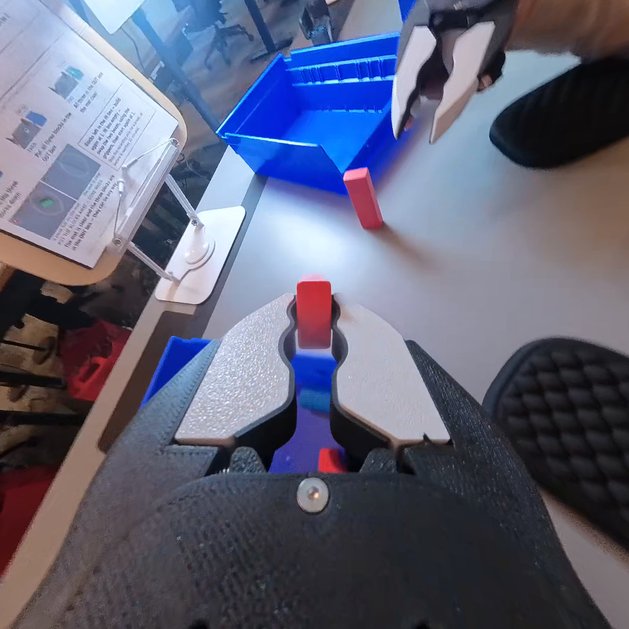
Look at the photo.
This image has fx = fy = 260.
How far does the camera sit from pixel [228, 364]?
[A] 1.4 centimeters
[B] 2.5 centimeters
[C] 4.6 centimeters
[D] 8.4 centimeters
[D] 8.4 centimeters
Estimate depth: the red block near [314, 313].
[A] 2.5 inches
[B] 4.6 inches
[B] 4.6 inches
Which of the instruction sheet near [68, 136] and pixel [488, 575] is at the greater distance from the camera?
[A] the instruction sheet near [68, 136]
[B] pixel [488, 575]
[A] the instruction sheet near [68, 136]
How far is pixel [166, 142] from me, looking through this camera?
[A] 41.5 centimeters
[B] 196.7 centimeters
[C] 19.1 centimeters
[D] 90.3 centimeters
[A] 41.5 centimeters
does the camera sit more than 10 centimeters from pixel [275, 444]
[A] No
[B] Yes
[A] No
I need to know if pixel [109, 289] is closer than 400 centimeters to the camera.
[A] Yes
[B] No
[A] Yes
